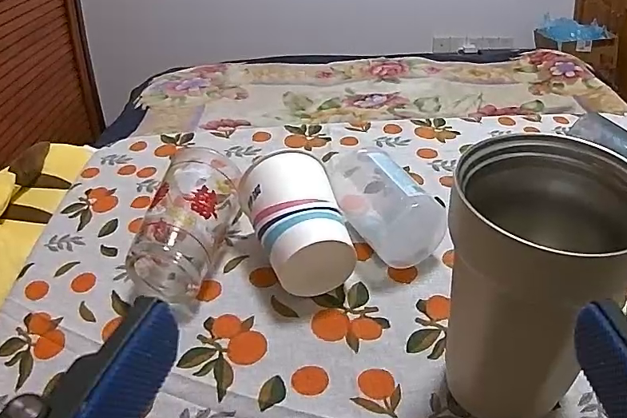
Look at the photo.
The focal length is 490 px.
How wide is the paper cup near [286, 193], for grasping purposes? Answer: ~5.5 centimetres
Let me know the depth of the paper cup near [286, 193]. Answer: ~31.4 centimetres
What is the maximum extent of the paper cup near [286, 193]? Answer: ~10.1 centimetres
